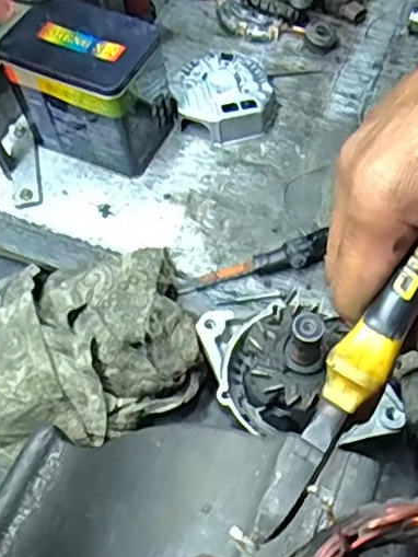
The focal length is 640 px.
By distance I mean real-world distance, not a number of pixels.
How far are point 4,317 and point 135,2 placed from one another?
42.1cm

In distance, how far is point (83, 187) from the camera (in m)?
0.67

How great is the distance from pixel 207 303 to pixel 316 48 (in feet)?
1.17

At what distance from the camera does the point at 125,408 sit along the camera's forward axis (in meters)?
0.54

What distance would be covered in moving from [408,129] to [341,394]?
3.51 inches

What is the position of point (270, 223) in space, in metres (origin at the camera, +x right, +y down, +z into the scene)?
(0.063, -0.055, 0.638)

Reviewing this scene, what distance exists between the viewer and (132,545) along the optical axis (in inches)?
11.51

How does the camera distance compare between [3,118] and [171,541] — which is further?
[3,118]

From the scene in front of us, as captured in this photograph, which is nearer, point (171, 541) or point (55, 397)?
point (171, 541)

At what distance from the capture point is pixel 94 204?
65.9cm

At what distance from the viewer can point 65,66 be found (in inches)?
22.67

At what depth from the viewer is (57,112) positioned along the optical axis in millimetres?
627

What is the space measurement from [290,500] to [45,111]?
524 mm

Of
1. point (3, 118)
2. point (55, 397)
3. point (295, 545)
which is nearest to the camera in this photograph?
point (295, 545)

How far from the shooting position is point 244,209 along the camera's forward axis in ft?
2.12

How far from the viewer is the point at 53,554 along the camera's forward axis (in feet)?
1.06

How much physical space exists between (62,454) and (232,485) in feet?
0.42

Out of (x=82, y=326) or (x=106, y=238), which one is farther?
(x=106, y=238)

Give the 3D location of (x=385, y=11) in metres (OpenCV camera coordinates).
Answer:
(0.225, -0.342, 0.785)

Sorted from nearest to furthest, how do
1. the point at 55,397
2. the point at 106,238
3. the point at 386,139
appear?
the point at 386,139 → the point at 55,397 → the point at 106,238

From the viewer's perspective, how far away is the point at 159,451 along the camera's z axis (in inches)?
12.35

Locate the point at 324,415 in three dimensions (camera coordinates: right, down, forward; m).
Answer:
(0.039, 0.046, 0.215)

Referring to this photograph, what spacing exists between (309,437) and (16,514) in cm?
21.4
